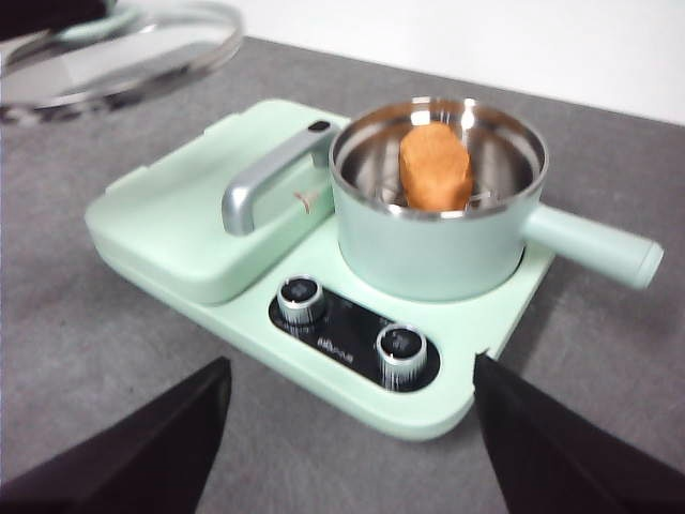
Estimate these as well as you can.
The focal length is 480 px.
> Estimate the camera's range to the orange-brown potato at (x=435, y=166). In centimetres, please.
Roughly 34.9 cm.
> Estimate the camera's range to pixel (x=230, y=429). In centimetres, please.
Roughly 35.4 cm.
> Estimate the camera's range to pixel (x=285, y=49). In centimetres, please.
Roughly 89.7 cm.
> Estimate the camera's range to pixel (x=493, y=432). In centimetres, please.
Roughly 10.7 cm.
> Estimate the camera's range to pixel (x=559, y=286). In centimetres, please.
Roughly 43.8 cm.
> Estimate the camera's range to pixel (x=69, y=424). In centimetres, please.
Roughly 36.5 cm.
